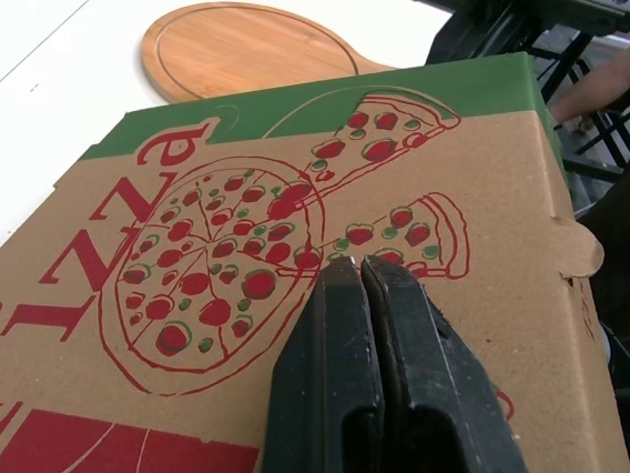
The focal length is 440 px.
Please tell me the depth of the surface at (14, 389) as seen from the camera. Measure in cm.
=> 12.9 centimeters
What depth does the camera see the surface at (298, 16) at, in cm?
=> 44.6 centimeters
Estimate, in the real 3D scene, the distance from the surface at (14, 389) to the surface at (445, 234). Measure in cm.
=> 13.0 centimeters
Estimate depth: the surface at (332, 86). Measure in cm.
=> 18.3 centimeters
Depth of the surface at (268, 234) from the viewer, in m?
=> 0.138 meters
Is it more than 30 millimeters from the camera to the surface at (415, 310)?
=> yes
